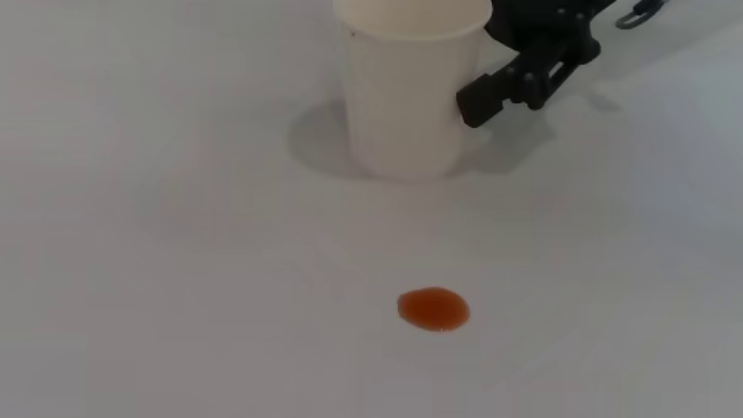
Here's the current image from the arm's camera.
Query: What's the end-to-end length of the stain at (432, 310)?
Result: 2.8 cm.
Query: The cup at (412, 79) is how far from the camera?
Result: 40.9 cm.
